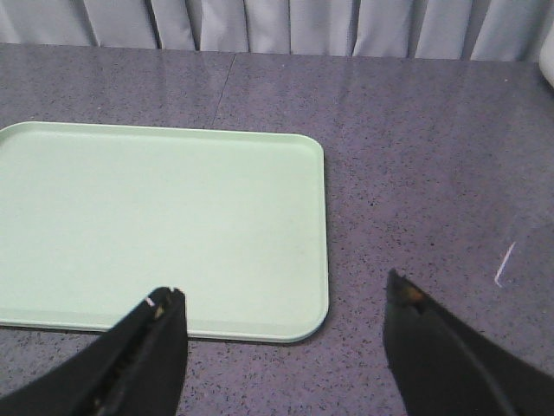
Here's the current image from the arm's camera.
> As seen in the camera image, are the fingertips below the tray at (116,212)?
Yes.
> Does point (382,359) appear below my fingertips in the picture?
Yes.
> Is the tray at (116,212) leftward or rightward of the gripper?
Left.
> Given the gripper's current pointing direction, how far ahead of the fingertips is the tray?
Approximately 284 mm.
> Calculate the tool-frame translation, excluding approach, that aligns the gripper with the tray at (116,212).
Left by 158 mm; down by 88 mm.
